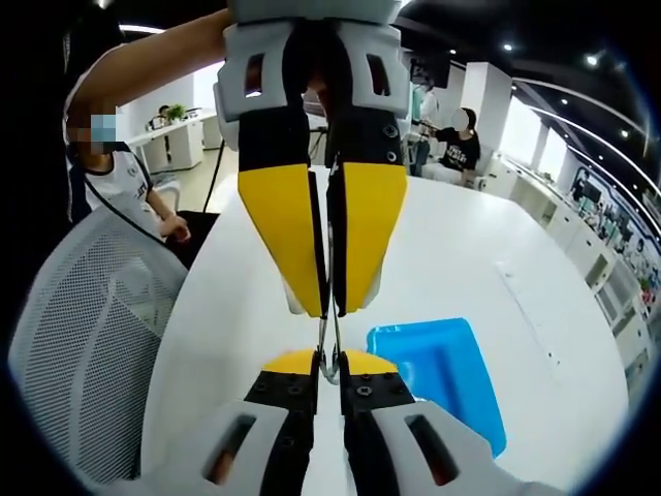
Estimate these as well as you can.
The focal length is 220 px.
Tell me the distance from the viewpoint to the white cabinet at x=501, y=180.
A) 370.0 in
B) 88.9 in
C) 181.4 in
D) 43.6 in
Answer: B
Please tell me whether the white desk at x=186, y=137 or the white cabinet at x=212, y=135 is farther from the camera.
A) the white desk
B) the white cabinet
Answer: B
